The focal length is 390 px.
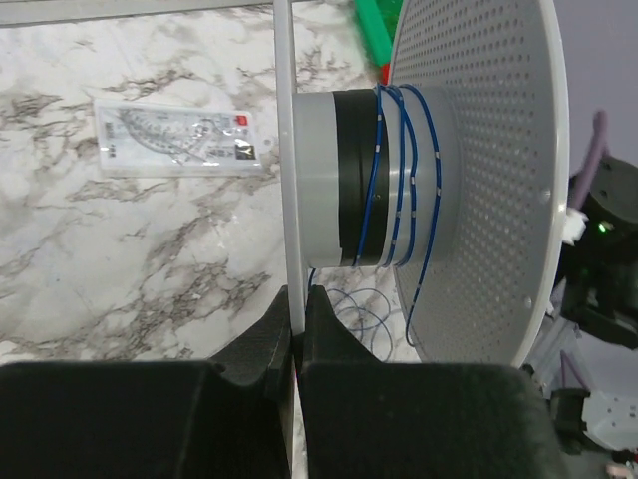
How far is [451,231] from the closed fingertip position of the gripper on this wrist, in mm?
62

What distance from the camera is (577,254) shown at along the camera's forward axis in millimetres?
307

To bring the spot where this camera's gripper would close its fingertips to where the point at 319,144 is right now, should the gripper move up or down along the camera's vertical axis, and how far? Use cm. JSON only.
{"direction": "up", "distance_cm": 5.5}

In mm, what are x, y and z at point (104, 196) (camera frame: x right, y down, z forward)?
(-215, -47, 382)

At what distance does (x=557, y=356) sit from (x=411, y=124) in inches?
33.27

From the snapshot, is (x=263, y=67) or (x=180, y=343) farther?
(x=263, y=67)

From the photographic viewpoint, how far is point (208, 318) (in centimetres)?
41.8

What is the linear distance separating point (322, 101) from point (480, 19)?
0.060 meters

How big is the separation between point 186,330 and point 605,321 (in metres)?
0.379

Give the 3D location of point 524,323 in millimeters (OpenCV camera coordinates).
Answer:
(59, 23, 113)

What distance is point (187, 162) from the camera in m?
0.433

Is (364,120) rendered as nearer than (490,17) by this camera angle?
No

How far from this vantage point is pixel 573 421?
56.5 centimetres

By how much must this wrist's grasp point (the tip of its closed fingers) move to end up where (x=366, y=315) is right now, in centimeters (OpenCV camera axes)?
(6.7, 8.0, 39.0)

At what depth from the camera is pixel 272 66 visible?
52.5 cm

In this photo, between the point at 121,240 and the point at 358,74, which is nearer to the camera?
the point at 121,240

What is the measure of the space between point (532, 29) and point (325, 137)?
2.74 inches

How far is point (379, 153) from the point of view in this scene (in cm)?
14.2

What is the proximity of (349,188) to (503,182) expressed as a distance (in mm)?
52

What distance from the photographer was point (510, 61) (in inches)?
4.48

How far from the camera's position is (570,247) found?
0.998 ft

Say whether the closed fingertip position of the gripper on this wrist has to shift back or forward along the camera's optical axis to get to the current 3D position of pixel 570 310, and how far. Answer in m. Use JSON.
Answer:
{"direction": "forward", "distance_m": 0.176}

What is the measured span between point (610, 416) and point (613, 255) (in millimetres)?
367

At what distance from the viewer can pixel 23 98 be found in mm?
358

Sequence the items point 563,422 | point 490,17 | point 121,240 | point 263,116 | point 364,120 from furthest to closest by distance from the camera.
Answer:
point 563,422 → point 263,116 → point 121,240 → point 364,120 → point 490,17

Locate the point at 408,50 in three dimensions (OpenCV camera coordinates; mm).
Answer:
(43, -98, 196)

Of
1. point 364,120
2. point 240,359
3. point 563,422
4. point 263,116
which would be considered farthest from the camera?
point 563,422
